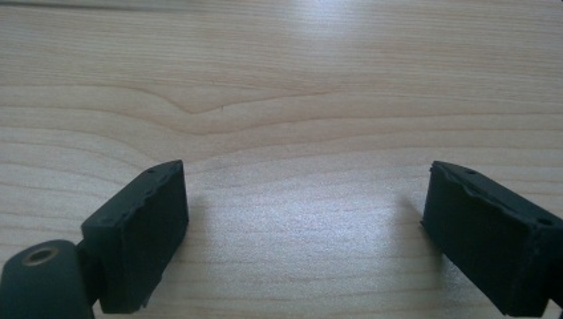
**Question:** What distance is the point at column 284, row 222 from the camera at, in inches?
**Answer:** It's roughly 4.6 in from the lens.

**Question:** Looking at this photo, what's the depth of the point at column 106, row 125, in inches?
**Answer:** The camera is 5.3 in from the point at column 106, row 125.

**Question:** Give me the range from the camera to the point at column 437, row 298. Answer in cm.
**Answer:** About 10.5 cm from the camera.

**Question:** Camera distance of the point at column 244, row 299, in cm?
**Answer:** Close to 10.5 cm.

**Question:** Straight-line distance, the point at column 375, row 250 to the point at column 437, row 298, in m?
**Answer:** Around 0.027 m.

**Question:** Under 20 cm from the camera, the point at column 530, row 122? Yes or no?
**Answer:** Yes

